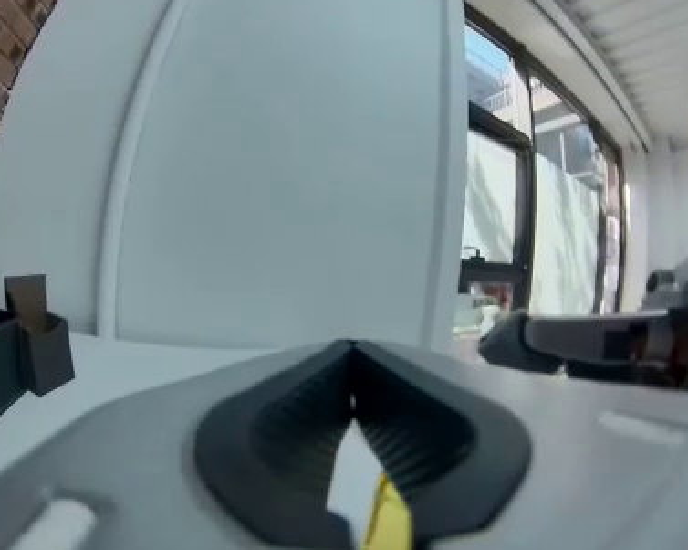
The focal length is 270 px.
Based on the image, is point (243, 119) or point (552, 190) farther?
point (552, 190)

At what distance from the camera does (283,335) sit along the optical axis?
26.94 inches

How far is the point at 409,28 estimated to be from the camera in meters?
0.69

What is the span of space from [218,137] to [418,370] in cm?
64.4

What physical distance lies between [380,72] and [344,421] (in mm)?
873

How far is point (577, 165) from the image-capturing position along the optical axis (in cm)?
181.3

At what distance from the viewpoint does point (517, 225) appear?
4.795 feet

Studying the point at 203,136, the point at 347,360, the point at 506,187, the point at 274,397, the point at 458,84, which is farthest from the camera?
the point at 506,187

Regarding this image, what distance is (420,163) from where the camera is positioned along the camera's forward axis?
77.4 centimetres

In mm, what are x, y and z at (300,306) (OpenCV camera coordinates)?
(-108, 79, 690)

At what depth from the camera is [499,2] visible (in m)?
0.98

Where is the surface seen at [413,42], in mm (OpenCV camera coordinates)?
(248, -771, 700)

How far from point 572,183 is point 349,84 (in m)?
2.17

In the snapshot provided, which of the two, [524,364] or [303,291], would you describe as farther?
[303,291]

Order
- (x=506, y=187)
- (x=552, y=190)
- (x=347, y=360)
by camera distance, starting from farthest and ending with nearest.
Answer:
(x=552, y=190) → (x=506, y=187) → (x=347, y=360)

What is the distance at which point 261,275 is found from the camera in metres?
0.64

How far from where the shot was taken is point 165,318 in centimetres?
56.6

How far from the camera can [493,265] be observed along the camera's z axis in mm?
1339

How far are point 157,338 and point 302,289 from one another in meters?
0.36

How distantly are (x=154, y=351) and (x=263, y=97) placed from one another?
0.63 metres

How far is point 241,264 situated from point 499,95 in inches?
66.91

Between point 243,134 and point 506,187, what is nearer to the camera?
point 243,134

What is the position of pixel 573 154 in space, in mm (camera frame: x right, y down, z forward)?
(1972, -901, 1771)
